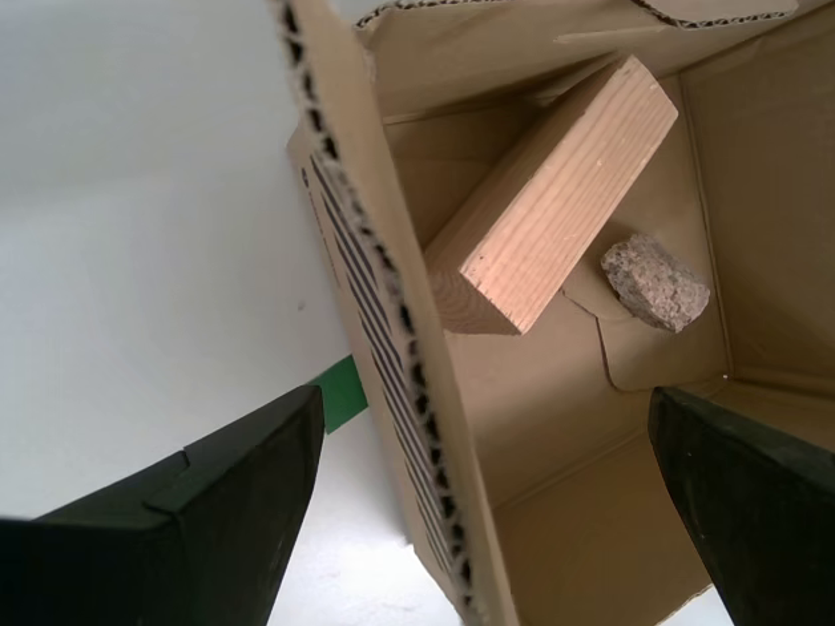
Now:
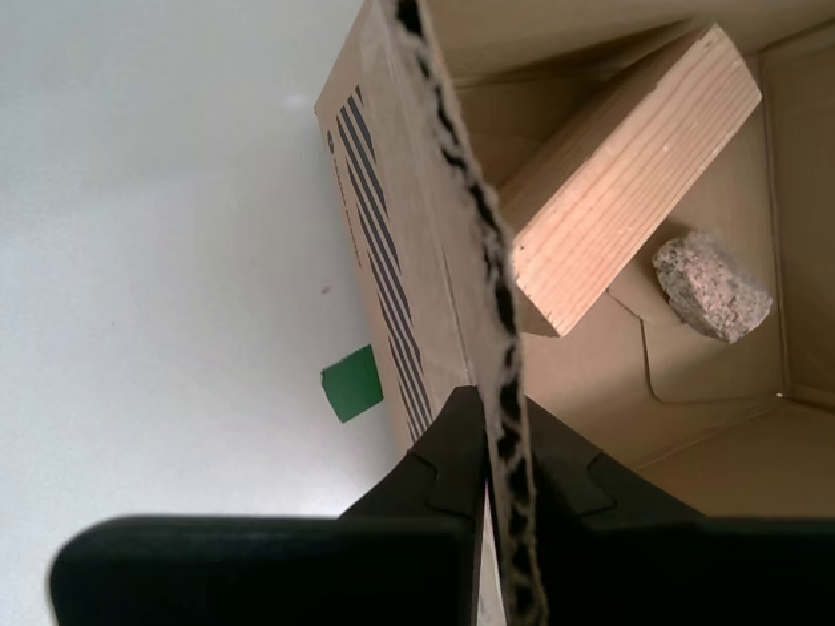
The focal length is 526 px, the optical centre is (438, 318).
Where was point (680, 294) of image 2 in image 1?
[628, 291]
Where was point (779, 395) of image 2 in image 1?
[725, 376]
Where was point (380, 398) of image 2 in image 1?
[365, 405]
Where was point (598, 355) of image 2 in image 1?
[560, 351]
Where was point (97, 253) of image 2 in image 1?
[92, 289]
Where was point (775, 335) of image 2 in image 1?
[716, 322]
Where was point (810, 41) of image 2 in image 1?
[718, 63]
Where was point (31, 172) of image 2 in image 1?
[26, 218]
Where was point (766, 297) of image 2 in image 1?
[704, 288]
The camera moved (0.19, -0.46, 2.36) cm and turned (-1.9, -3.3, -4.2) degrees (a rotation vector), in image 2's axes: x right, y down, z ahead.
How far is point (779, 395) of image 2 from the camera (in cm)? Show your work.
Match in image 1: (725, 376)
Lens distortion: small
With the camera's turn undone = (725, 376) rotated by (1.9, 3.3, 4.2) degrees = (760, 383)
Disparity in x = 760 − 779 = -19 px
Pixels from centre = 760 − 438 = 322 px
Depth = (focal length × move right − pixels from centre × move ahead) / disparity = (526 × 0.19 − 322 × 2.36) / (-19) = (99.94 − 759.92) / (-19) = -659.98 / (-19) = 34.7 cm
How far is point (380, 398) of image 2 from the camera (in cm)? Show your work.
Match in image 1: (365, 405)
Lens distortion: small
With the camera's turn undone = (365, 405) rotated by (1.9, 3.3, 4.2) degrees = (390, 382)
Disparity in y = 382 − 398 = -16 px
Pixels from centre = 382 − 318 = 64 px
Depth = (focal length × move down − pixels from centre × move ahead) / disparity = (526 × (-0.46) − 64 × 2.36) / (-16) = (-241.96 − 151.04) / (-16) = -393 / (-16) = 24.6 cm
